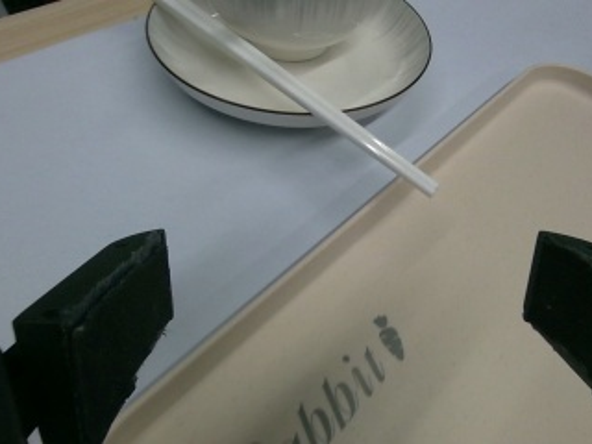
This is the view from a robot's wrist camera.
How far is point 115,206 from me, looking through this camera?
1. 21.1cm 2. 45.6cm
1

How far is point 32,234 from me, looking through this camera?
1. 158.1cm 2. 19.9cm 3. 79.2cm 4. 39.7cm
2

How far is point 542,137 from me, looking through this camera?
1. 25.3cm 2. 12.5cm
1

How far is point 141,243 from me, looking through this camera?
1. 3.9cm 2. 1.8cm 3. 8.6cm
3

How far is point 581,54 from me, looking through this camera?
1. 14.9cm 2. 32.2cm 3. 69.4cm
2

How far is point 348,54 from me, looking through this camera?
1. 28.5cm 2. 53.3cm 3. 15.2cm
1

